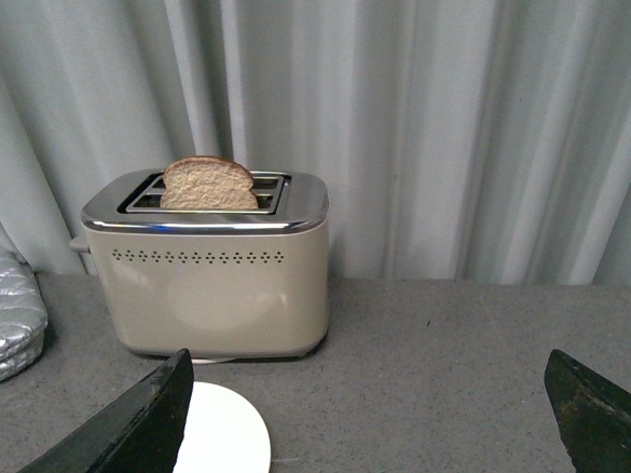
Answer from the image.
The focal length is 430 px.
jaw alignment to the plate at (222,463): left: 98 millimeters and down: 268 millimeters
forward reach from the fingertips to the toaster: 290 millimeters
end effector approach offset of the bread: 348 millimeters
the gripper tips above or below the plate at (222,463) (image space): above
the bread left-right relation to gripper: left
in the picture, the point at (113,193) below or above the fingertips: above
